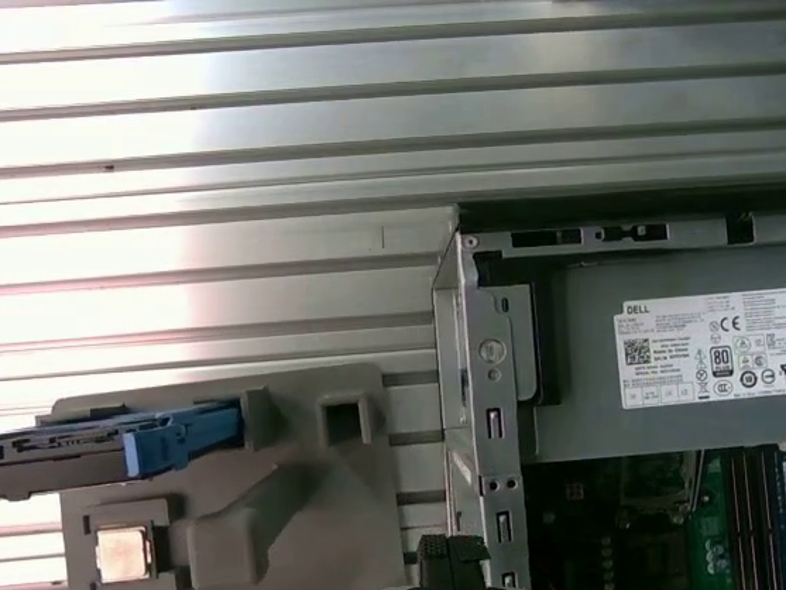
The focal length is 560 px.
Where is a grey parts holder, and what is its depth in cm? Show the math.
Position in the image: (154, 579)
Edges: (65, 541), (394, 502)
Span in pixels = √((394 − 65)² + (541 − 502)²) = 331 px
Physical span ≈ 21.5 cm
Distance = focal length × physical span ÷ span in pixels = 560 × 21.5 ÷ 331 = 36.4 cm
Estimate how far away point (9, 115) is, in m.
0.383
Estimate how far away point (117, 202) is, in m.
0.382
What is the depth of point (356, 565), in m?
0.366
